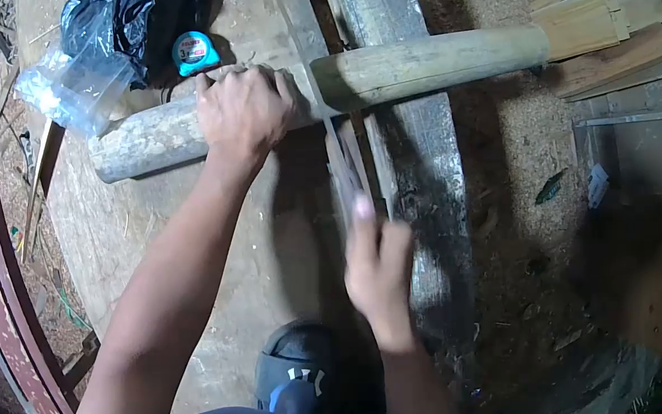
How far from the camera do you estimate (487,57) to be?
43.1 centimetres

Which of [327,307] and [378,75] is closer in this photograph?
[378,75]

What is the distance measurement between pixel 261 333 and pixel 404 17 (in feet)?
1.762

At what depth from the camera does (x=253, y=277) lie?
0.489 m

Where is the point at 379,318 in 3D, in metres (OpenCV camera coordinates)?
(0.048, 0.103, 0.310)

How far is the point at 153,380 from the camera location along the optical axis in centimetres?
23.3

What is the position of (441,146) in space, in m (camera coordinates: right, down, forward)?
(0.174, -0.090, 0.511)

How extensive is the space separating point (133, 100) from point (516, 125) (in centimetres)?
122.2

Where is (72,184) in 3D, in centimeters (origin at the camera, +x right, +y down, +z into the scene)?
(-38.2, -2.5, 40.8)

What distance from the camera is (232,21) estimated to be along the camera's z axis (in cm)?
42.6

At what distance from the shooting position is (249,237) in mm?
478

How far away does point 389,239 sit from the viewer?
1.025 feet

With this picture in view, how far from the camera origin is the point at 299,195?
48.1 cm

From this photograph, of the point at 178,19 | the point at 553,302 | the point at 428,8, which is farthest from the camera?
the point at 553,302

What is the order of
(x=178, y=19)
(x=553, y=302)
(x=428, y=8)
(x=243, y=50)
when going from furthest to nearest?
(x=553, y=302) → (x=428, y=8) → (x=243, y=50) → (x=178, y=19)

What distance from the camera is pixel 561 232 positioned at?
1273 mm

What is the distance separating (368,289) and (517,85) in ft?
3.814

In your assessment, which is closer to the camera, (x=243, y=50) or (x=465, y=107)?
(x=243, y=50)

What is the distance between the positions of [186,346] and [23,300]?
1.626ft

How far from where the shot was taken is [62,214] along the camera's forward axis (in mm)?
409

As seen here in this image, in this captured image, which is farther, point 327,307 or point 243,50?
point 327,307

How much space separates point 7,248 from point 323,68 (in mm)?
657

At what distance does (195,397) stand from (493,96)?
3.923 feet
